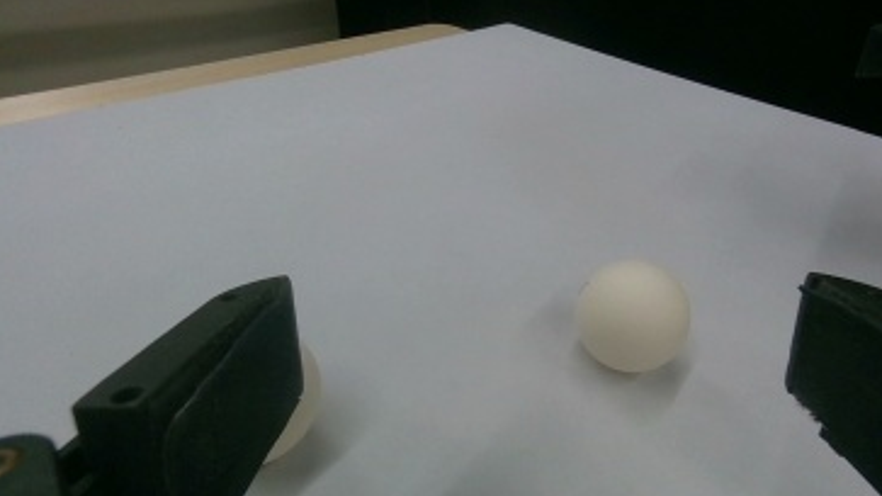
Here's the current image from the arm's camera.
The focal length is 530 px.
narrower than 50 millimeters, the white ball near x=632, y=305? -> yes
